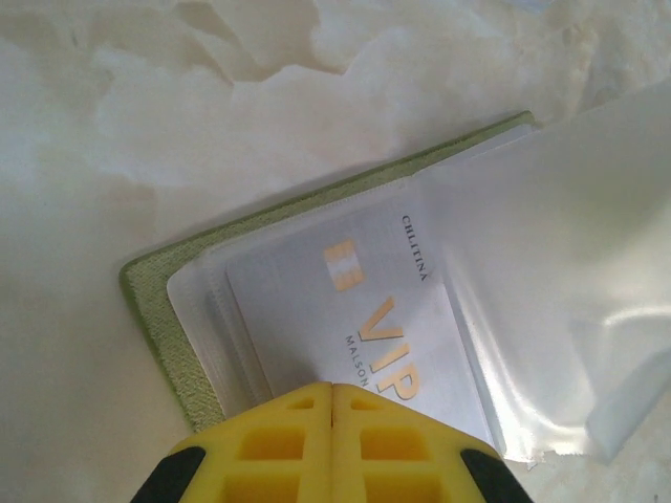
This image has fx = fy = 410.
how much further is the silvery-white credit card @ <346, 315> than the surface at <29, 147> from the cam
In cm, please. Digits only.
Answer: 2.5
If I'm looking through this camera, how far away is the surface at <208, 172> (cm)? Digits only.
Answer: 9.7
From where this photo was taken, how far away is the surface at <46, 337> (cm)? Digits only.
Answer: 7.8
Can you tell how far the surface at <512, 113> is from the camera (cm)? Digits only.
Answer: 16.0
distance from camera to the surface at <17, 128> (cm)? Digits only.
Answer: 7.8
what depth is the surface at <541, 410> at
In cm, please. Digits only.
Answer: 12.2
